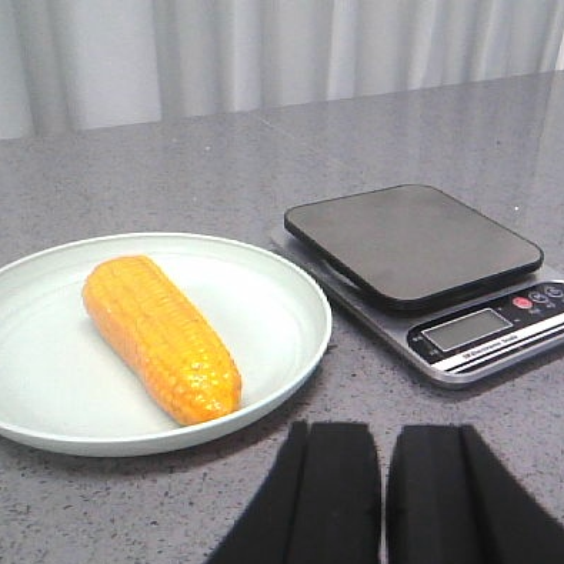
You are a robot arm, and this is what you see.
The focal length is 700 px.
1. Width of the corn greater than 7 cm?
No
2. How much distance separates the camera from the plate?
Somewhere near 37.3 cm.
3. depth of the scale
Roughly 43.2 cm.
